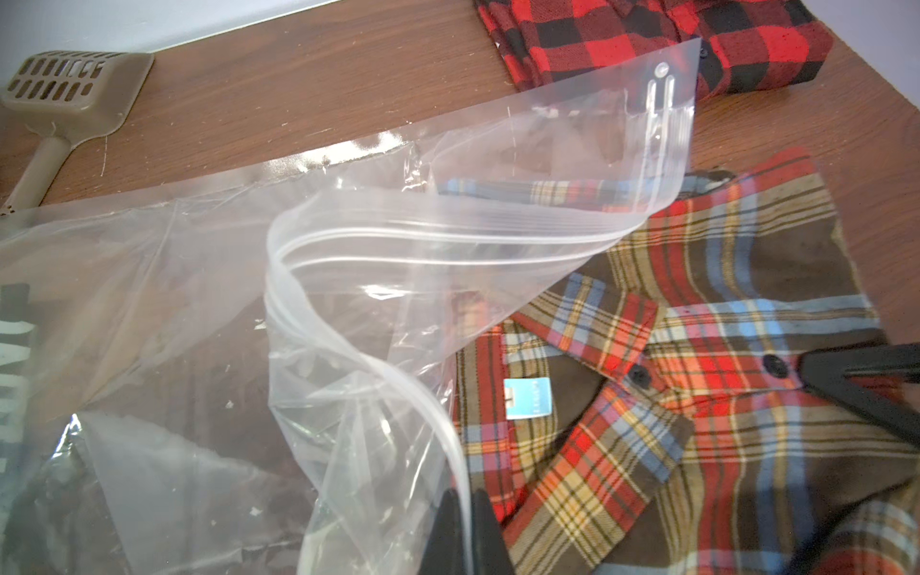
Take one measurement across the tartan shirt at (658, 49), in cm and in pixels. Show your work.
True size ≈ 29.5 cm
Edges: (498, 49), (830, 49)
Size in the image = 830 − 498 = 332 px
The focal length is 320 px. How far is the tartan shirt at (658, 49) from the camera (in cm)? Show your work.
Depth = focal length × true size ÷ size in the image = 320 × 29.5 ÷ 332 = 28.4 cm
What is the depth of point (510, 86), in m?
0.31
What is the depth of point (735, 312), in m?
0.18
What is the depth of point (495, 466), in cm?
17.0
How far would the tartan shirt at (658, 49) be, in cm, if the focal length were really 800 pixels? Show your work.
Depth = focal length × true size ÷ size in the image = 800 × 29.5 ÷ 332 = 71.1 cm
